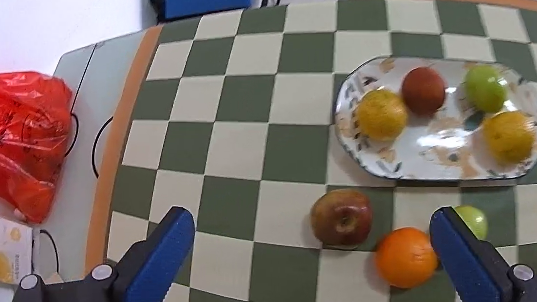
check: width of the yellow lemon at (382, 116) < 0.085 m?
yes
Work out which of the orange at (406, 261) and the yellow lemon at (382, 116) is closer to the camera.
Of the orange at (406, 261) and the yellow lemon at (382, 116), the lower depth value goes to the orange.
